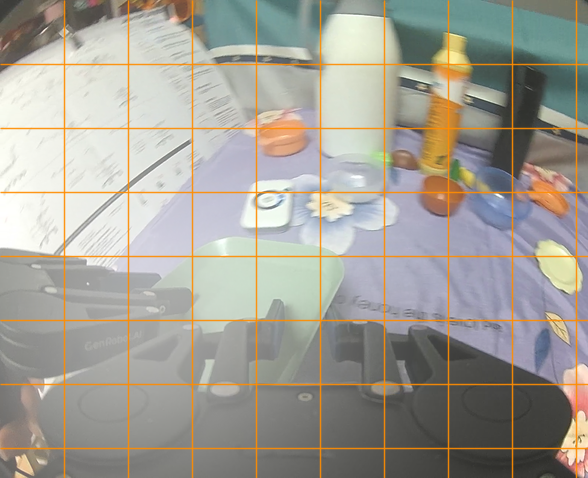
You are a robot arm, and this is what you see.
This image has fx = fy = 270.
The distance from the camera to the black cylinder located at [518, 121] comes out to 29.1 centimetres.
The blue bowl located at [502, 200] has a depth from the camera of 35.6 centimetres.
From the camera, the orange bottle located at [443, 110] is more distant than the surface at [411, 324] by 7.8 centimetres.
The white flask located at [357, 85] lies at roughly 36.0 centimetres from the camera.
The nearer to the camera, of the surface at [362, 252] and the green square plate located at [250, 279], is the green square plate located at [250, 279].
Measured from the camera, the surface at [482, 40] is 27.1 centimetres away.
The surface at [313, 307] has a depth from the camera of 16.0 centimetres.
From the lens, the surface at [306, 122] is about 55.2 centimetres away.
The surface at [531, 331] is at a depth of 21.5 centimetres.
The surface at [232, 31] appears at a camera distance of 52.4 centimetres.
